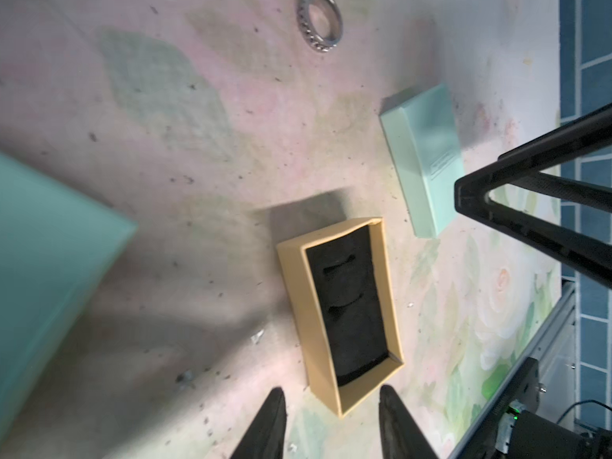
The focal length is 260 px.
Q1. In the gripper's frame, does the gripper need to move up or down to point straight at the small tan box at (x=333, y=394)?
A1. down

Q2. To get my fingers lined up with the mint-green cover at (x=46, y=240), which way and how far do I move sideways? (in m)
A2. 0.065 to the left

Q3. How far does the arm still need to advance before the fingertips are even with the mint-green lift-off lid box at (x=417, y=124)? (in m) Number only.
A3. 0.099

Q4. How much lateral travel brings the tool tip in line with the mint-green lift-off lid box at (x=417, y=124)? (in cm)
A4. 4.9 to the right

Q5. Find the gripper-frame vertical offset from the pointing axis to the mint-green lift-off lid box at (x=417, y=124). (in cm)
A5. 7.5 up

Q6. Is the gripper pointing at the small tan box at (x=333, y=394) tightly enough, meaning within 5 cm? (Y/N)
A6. Y

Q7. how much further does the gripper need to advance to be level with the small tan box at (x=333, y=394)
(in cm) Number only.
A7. 1.3

